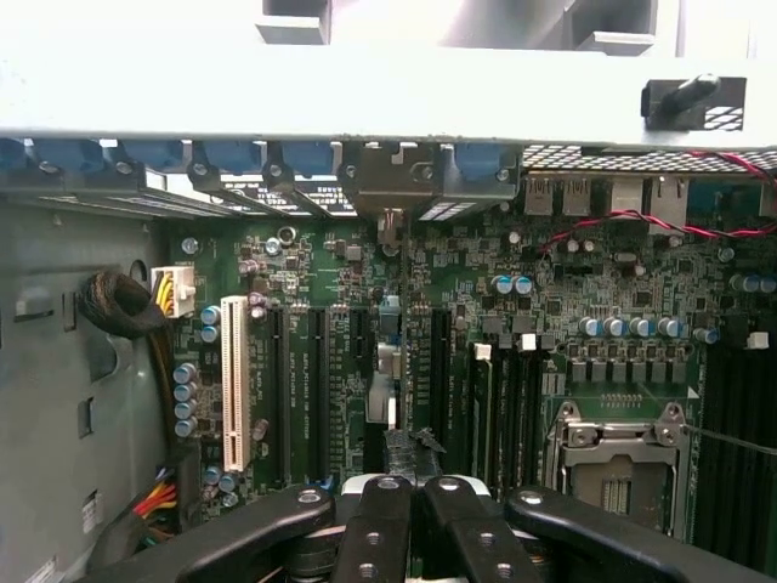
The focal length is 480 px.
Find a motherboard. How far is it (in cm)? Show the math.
Position in the image: (549, 361)
Opposite edges: (176, 345), (706, 368)
Span in pixels = √((706 - 176)² + (368 - 345)²) = 530 px
Actual span ≈ 27.3 cm
Distance = focal length × actual span / span in pixels = 480 × 27.3 / 530 = 24.7 cm
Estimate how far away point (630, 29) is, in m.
0.214
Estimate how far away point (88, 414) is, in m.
0.186
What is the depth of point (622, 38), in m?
0.209
